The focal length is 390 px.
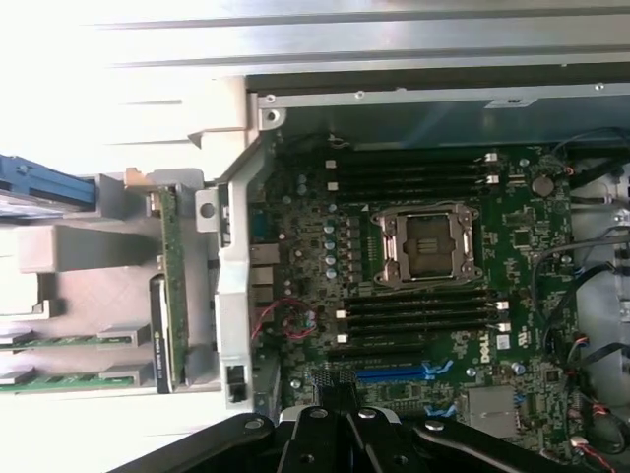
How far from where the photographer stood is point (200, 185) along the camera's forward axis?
37.7 centimetres

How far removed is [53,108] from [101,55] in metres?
0.07

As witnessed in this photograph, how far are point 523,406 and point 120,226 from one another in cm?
41.9

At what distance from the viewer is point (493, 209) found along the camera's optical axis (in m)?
0.37

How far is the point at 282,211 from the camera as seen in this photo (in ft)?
1.18

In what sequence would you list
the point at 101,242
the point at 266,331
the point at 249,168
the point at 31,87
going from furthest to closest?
the point at 31,87 → the point at 266,331 → the point at 101,242 → the point at 249,168

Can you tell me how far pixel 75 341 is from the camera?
35.2 centimetres

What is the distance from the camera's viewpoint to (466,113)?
275mm

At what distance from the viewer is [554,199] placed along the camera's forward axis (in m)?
0.37

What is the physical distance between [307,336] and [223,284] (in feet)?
0.54

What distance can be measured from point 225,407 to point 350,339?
0.555 feet

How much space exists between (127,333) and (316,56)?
0.32 m

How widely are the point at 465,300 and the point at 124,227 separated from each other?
330 millimetres

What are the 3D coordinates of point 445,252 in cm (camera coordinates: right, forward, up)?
(12.2, 36.1, -1.1)

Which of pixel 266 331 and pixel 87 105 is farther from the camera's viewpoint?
pixel 87 105

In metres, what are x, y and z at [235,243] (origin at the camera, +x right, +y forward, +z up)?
(-0.046, 0.226, -0.002)

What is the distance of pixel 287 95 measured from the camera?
0.703 feet

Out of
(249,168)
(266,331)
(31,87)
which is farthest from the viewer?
(31,87)

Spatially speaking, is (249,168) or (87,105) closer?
(249,168)

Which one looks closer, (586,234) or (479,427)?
(479,427)

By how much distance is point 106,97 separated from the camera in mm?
380

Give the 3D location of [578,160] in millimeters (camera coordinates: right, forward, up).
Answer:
(261, 379, 80)

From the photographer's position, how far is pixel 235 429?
0.10 metres
